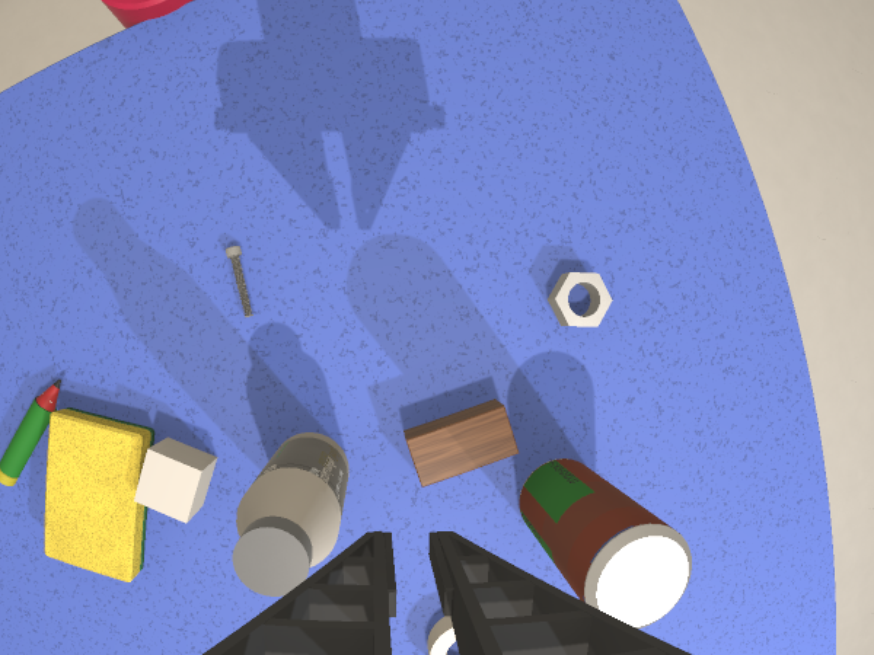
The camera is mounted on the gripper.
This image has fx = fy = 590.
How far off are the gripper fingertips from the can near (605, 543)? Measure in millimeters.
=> 123mm
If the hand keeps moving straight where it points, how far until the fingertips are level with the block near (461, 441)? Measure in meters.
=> 0.177m
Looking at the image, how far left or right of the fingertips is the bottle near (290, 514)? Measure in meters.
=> 0.043m to the left
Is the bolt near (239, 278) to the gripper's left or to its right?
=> left
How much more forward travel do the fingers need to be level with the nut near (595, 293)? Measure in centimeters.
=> 19.3cm
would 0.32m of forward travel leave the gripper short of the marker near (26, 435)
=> no
